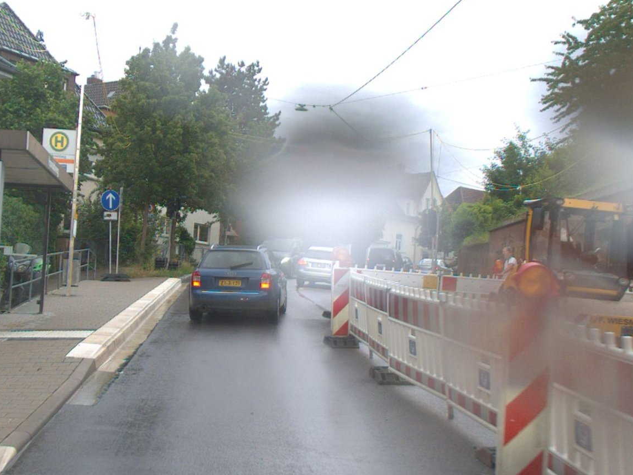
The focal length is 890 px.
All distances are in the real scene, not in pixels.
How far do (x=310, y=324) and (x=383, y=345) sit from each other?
18.4 ft

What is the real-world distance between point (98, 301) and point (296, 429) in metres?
11.5

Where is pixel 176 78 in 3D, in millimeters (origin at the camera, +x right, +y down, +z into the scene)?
(-5177, -5612, 32702)

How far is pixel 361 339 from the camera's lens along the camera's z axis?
1388cm

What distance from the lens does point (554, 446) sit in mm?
5682

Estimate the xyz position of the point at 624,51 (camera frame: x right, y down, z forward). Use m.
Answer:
(14.04, -8.08, 42.24)

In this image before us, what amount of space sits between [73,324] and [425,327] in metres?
6.58

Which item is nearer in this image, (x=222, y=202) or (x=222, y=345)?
(x=222, y=345)

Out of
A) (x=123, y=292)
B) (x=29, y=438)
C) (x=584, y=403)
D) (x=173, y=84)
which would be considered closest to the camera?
(x=584, y=403)

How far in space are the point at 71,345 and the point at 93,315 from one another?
435 cm

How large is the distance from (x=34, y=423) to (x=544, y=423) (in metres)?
4.08

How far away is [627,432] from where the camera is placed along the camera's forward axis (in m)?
4.76

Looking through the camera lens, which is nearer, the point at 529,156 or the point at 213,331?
the point at 213,331

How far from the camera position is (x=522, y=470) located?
17.8ft

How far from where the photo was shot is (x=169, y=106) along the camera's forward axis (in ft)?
104

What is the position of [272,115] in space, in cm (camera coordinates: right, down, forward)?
(-326, -857, 6579)

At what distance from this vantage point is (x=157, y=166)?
102 ft

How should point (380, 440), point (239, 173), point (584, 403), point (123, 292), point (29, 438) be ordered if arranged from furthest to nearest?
point (239, 173) → point (123, 292) → point (380, 440) → point (29, 438) → point (584, 403)

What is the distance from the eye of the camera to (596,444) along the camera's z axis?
5.20 meters

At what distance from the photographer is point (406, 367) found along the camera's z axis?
9.89 m

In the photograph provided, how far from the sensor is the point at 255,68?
6708 cm

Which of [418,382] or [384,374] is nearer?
[418,382]

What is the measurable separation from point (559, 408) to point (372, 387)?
462cm
